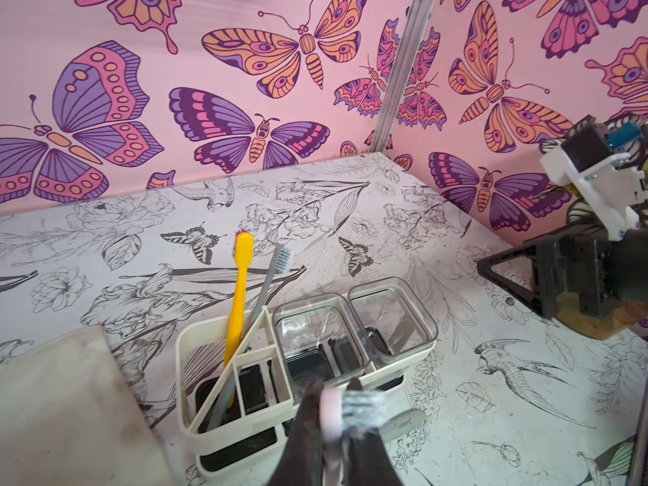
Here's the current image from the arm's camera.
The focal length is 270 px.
(1) what depth is the spot at 446,470 at
Round it. Tell me briefly.
Solution: Looks like 28 cm.
(2) what depth is the spot at 29,406 at
Round it. Tell me briefly.
Solution: Looks like 26 cm.
(3) what depth is the spot at 261,141 at
Round it. Tell me briefly.
Solution: Looks like 63 cm.
(4) what depth is the spot at 492,42 at
Round it. Tell me briefly.
Solution: Looks like 55 cm.
(5) what depth is the spot at 129,118 at
Round it. Tell me briefly.
Solution: Looks like 46 cm.
